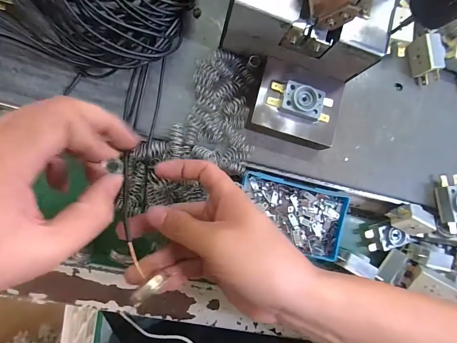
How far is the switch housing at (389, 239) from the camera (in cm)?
32.9
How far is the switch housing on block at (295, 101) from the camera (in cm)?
27.0
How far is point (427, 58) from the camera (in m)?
0.305
